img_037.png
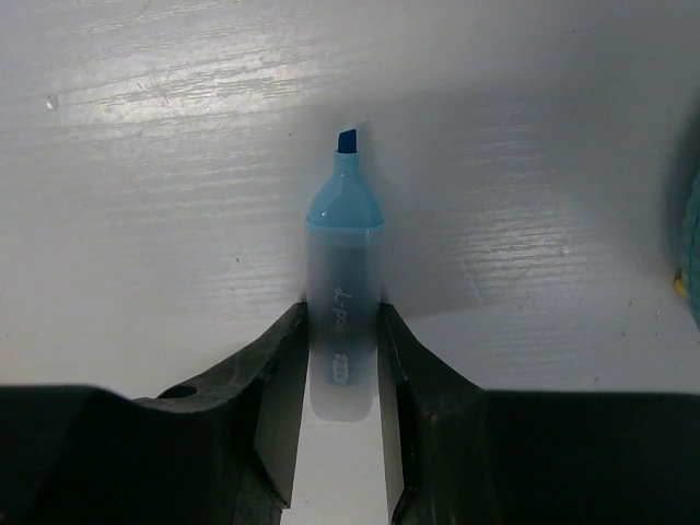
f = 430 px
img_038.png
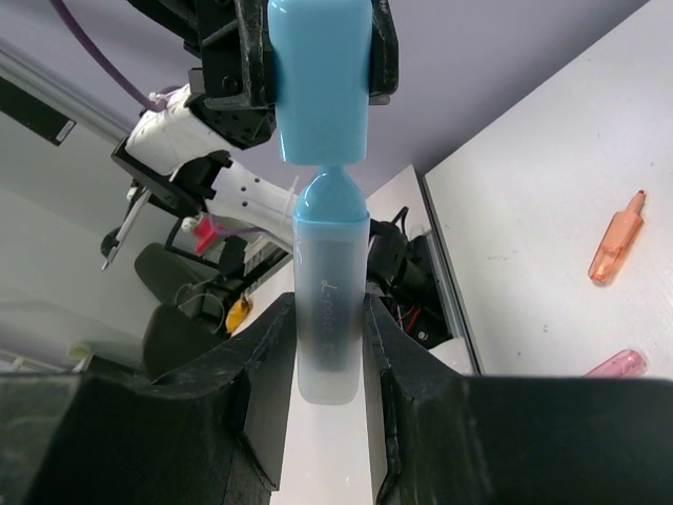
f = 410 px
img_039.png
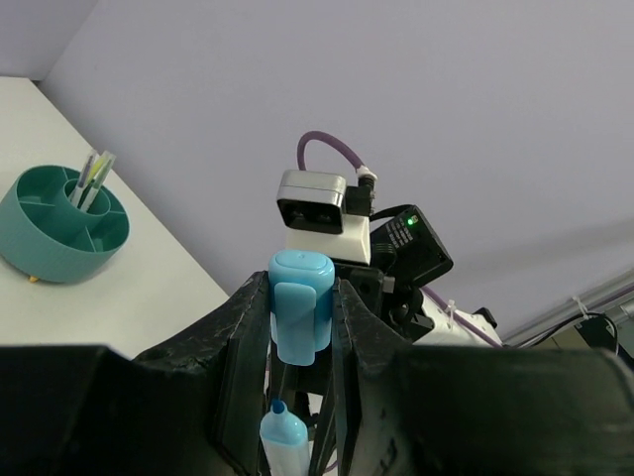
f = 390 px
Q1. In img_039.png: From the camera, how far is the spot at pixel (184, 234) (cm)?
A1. The camera is separated from the spot at pixel (184, 234) by 84.1 cm.

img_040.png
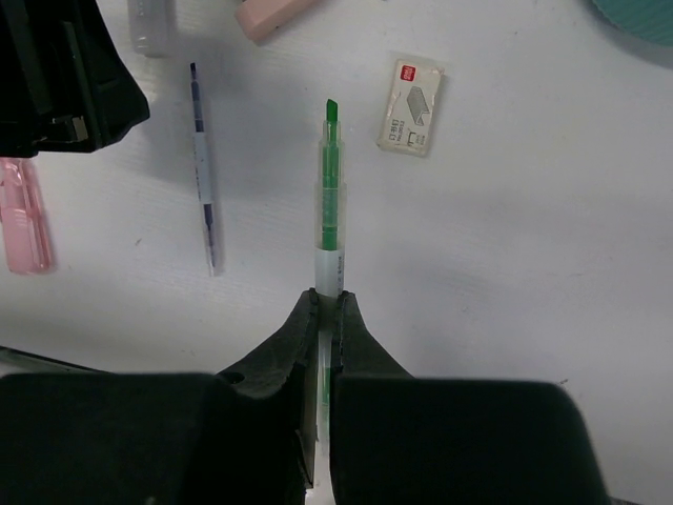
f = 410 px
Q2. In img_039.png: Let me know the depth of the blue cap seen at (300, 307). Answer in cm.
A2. The blue cap seen at (300, 307) is at a depth of 13.5 cm.

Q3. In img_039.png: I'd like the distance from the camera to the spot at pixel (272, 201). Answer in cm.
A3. The spot at pixel (272, 201) appears at a camera distance of 78.5 cm.

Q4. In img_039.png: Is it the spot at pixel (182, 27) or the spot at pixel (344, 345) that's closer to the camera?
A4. Looking at the spot at pixel (182, 27) and the spot at pixel (344, 345), the camera sits closer to the spot at pixel (344, 345).

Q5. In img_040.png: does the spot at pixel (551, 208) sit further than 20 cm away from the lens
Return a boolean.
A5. true

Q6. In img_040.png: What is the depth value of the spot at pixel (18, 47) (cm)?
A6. The camera is separated from the spot at pixel (18, 47) by 14.0 cm.

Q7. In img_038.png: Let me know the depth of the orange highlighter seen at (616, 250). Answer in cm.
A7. The distance between the lens and the orange highlighter seen at (616, 250) is 42.7 cm.

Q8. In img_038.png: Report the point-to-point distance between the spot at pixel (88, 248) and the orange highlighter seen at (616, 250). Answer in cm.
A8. A string stretched from the spot at pixel (88, 248) to the orange highlighter seen at (616, 250) would measure 272.5 cm.

